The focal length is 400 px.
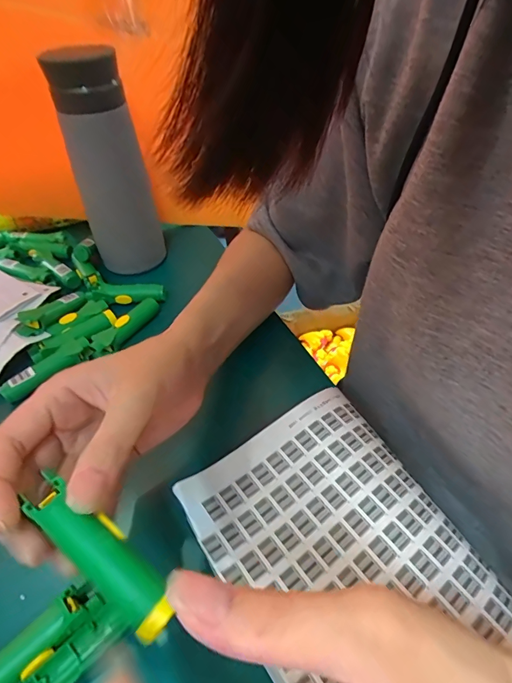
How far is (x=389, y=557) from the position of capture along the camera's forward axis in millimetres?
236

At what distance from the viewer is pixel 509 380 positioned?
0.209m

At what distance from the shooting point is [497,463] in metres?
0.225

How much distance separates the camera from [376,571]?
0.758ft

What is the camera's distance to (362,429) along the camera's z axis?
0.297 m

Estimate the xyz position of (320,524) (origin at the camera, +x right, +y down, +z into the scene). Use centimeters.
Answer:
(4.0, 11.2, 24.8)

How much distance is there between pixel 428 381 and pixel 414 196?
0.351 ft

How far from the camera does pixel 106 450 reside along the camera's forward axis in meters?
0.182

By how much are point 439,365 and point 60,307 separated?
1.113ft

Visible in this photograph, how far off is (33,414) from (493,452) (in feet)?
0.798

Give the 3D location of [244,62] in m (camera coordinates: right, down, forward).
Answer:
(-0.003, -0.083, 0.120)

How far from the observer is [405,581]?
0.746 feet

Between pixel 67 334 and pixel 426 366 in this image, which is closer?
pixel 426 366

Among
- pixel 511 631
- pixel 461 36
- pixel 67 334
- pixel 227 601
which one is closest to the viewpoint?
pixel 227 601

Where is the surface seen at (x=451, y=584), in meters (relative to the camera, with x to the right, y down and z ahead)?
(0.110, 0.136, 0.227)

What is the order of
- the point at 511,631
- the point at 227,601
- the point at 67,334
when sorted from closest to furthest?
1. the point at 227,601
2. the point at 511,631
3. the point at 67,334

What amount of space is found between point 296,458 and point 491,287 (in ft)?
0.521

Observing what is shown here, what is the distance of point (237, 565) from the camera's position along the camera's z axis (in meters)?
0.228

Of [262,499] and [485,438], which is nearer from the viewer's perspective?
[485,438]

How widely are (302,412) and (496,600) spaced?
155mm

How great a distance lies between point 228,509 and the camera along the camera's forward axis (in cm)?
25.2

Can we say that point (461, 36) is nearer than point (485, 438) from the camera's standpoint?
Yes

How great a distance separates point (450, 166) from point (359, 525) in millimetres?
205
